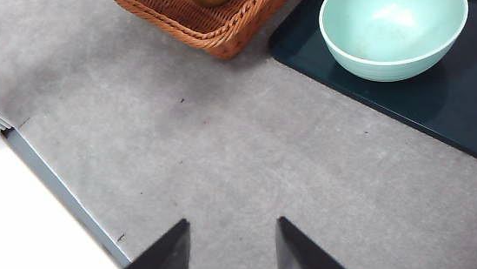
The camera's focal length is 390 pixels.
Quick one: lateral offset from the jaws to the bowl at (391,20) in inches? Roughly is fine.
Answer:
6 in to the right
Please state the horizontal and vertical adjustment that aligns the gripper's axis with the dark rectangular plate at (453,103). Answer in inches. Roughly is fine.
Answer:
8 in to the right, then 1 in down
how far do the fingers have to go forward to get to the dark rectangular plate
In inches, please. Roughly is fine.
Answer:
approximately 9 in
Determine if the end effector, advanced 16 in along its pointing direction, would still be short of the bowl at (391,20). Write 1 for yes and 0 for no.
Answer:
0
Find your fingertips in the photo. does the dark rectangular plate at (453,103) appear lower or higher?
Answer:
higher
